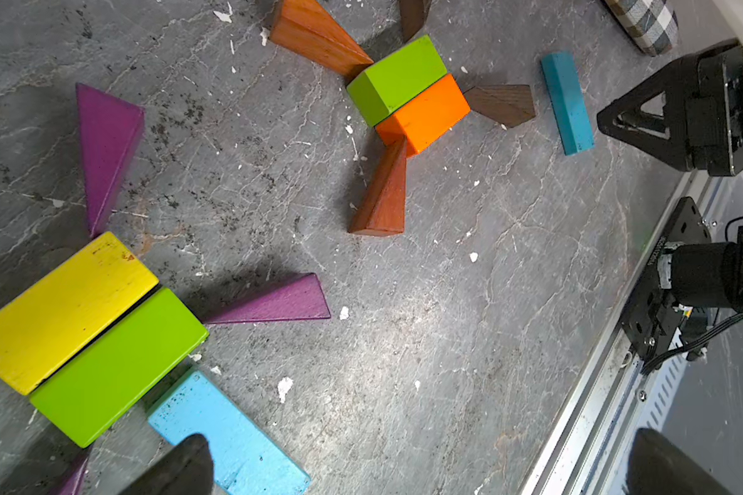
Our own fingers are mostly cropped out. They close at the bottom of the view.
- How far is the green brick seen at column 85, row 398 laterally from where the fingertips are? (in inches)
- For the green brick seen at column 85, row 398: 5.3in to the left.
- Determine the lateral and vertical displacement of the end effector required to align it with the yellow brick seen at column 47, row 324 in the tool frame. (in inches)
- The in-plane displacement from the gripper axis to the yellow brick seen at column 47, row 324 amounts to 5.8in to the left and 0.8in down.
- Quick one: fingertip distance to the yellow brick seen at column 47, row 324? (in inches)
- Estimated at 6.5in.
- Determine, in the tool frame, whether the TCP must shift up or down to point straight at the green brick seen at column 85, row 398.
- In the gripper's own frame, pointing straight at the green brick seen at column 85, row 398 requires the gripper to move down.
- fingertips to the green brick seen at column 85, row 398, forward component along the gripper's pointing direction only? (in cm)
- 6.0cm.
